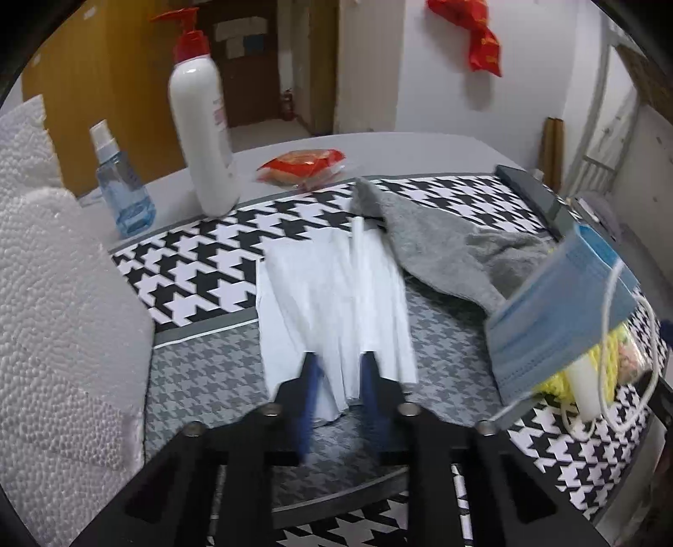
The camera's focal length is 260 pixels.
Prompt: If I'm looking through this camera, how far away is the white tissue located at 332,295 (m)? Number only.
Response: 0.154

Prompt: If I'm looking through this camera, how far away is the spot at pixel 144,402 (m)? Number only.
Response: 0.107

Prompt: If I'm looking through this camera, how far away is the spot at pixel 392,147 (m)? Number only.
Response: 0.315

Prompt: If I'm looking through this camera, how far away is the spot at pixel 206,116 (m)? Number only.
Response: 0.141

